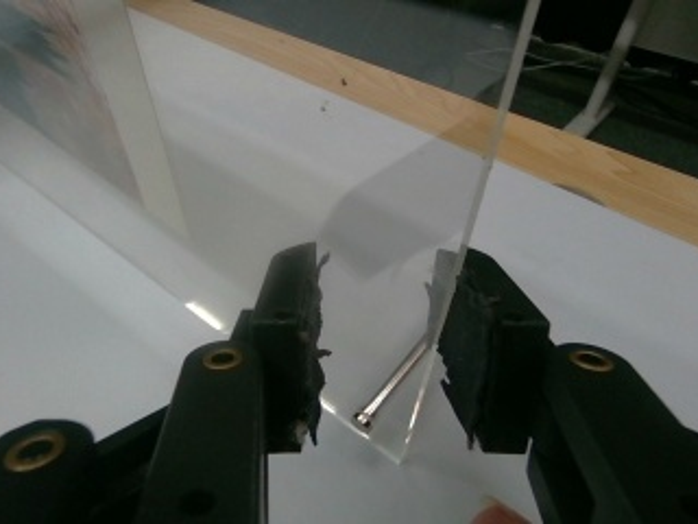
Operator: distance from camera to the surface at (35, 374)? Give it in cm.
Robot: roughly 17.6 centimetres
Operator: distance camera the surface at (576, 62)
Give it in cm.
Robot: roughly 172.3 centimetres
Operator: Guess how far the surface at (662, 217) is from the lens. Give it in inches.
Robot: roughly 11.1 inches
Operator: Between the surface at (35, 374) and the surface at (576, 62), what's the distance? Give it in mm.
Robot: roughly 1962 millimetres
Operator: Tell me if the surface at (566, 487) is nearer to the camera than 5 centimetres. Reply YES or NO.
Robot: NO
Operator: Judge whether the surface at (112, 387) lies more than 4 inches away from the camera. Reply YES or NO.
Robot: YES
